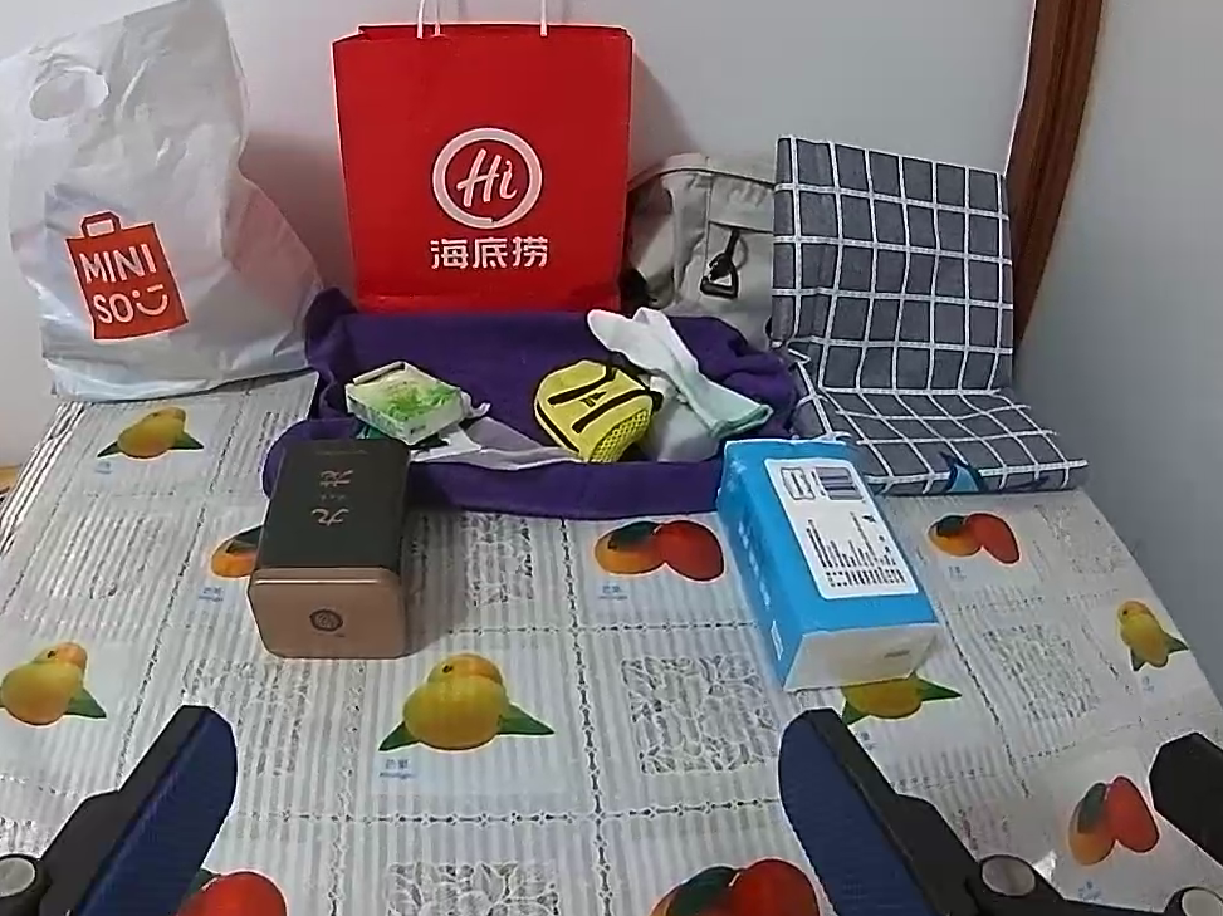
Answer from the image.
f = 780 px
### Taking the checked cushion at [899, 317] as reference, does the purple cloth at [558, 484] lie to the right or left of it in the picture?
left

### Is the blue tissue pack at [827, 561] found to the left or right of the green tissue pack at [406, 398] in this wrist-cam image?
right

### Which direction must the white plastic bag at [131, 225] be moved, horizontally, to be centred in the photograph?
right

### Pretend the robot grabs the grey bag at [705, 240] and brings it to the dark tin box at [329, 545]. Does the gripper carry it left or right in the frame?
left

